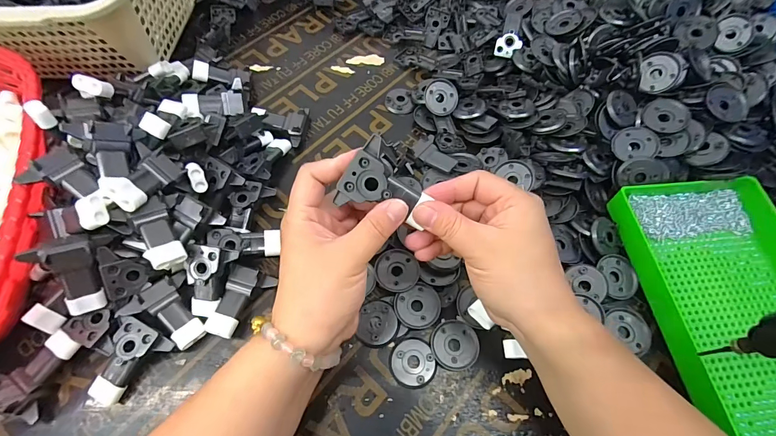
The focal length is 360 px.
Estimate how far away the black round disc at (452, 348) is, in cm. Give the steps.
Endpoints: (454, 320), (454, 370)
True size ≈ 4.7 cm
Apparent size = 370 - 320 = 50 px
Distance from the camera = focal length × true size / apparent size = 360 × 4.7 / 50 = 33.8 cm
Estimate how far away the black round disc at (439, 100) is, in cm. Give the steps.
Endpoints: (441, 78), (441, 116)
True size ≈ 4.7 cm
Apparent size = 116 - 78 = 38 px
Distance from the camera = focal length × true size / apparent size = 360 × 4.7 / 38 = 44.5 cm
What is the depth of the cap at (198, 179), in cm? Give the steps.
Endpoints: (192, 162), (202, 193)
True size ≈ 3.1 cm
Apparent size = √((202 - 192)² + (193 - 162)²) = 33 px
Distance from the camera = focal length × true size / apparent size = 360 × 3.1 / 33 = 33.8 cm
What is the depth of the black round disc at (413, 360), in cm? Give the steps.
Endpoints: (413, 338), (413, 388)
True size ≈ 4.5 cm
Apparent size = 388 - 338 = 50 px
Distance from the camera = focal length × true size / apparent size = 360 × 4.5 / 50 = 32.4 cm
